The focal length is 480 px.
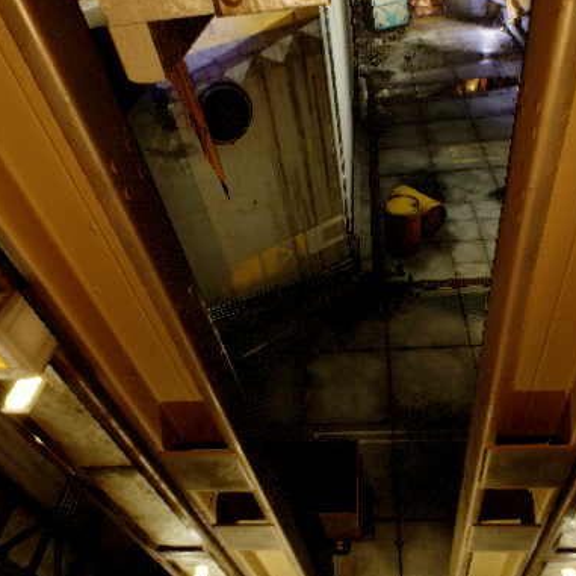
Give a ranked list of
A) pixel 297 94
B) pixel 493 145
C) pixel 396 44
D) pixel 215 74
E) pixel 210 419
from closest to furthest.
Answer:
pixel 210 419, pixel 215 74, pixel 297 94, pixel 493 145, pixel 396 44

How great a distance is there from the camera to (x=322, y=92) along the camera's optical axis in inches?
280

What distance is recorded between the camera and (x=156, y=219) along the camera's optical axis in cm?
181

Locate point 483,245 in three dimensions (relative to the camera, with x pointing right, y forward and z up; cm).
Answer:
(437, 1040, 96)

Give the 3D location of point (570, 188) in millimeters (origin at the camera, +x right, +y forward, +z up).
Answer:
(945, 1523, 335)

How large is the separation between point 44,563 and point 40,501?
0.90 meters

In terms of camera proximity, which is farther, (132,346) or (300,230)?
(300,230)

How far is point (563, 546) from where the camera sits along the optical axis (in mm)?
3467

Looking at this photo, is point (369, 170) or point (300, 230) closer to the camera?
point (300, 230)

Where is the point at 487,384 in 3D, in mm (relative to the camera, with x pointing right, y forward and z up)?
(917, 2152, -439)

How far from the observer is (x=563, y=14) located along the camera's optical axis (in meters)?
1.04

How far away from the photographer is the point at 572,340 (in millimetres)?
2040

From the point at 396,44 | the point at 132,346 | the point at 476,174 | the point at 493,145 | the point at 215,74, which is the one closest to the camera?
the point at 132,346

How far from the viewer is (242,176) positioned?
23.9 ft

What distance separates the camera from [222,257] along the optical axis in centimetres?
796

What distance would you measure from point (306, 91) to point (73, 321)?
590 centimetres

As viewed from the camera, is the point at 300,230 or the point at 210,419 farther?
the point at 300,230

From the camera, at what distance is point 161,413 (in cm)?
272

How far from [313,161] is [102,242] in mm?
6199

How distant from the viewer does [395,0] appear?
68.6 ft

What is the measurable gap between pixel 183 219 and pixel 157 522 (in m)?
4.47

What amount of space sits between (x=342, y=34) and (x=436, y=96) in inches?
246

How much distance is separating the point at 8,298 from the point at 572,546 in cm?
396
